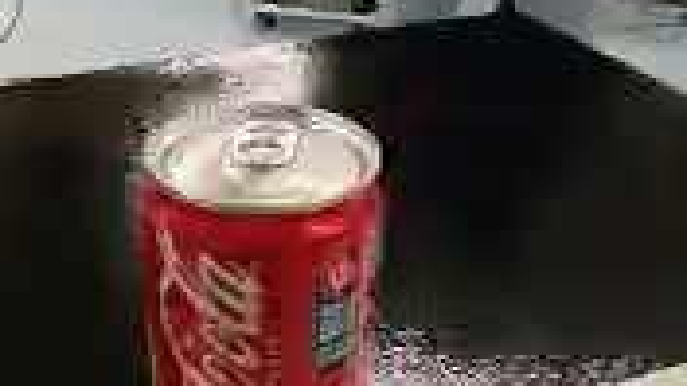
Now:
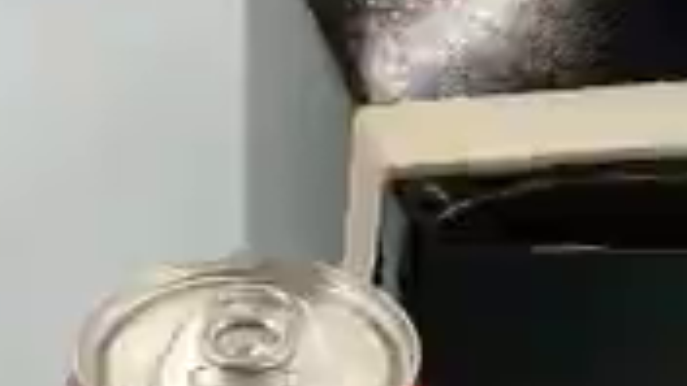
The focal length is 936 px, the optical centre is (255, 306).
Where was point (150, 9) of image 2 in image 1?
out of view
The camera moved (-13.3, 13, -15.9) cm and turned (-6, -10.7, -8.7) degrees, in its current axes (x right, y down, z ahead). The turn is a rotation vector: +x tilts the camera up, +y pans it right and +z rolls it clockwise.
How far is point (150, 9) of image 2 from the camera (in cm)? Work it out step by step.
In image 1: out of view, so can't triangulate
Depth ≈ 234.6 cm
